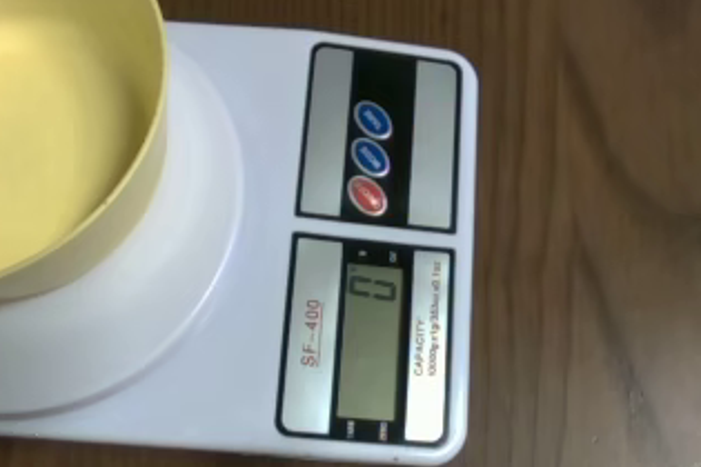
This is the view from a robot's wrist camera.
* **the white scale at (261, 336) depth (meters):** 0.24
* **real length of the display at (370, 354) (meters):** 0.05
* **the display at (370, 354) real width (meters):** 0.02
